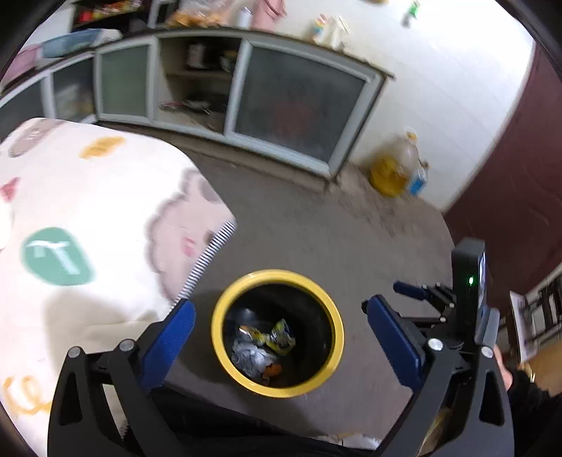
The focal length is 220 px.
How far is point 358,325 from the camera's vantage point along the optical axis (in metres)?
0.736

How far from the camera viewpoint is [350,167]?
1.502 metres

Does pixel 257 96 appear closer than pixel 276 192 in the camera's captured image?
Yes

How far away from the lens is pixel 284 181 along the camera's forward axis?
1154mm

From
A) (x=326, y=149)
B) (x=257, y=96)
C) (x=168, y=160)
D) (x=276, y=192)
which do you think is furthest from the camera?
(x=276, y=192)

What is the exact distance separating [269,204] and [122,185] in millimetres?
844

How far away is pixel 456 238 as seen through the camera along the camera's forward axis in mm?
1325

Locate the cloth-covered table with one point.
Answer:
[87, 218]

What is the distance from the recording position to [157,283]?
6.80 inches

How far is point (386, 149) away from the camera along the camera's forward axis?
1.318 meters

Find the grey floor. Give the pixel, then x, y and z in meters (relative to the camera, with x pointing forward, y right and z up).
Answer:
(334, 225), at (1.035, 0.260, 0.069)

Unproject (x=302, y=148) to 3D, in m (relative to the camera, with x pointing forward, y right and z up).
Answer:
(1.019, 0.108, 0.455)

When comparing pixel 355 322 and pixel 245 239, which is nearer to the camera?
pixel 355 322

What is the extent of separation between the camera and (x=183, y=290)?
19.7 cm

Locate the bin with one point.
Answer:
(277,332)

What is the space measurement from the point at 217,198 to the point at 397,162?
135.9cm

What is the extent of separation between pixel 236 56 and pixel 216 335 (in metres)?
1.369

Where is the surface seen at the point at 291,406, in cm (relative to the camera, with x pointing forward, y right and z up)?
(51.3, 3.2, -50.8)

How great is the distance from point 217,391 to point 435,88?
77.11 inches

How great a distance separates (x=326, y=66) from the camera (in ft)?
2.225
